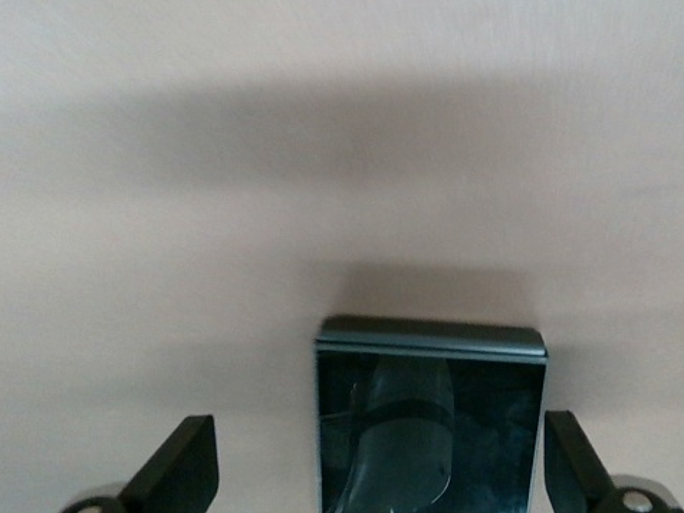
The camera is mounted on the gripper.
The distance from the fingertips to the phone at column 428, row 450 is 1.0 inches.
